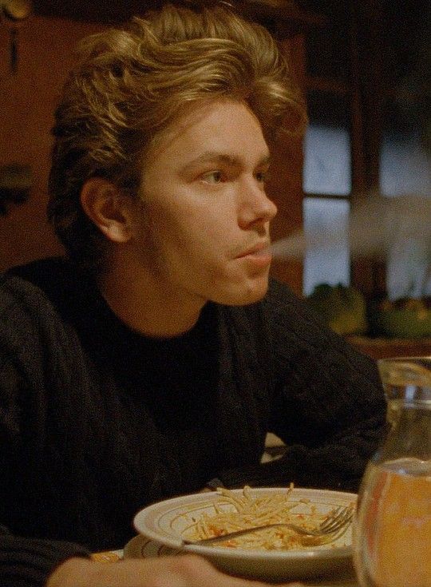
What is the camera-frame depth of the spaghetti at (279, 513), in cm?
111.9
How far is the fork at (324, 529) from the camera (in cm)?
108.7
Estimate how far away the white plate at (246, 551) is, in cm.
103.7
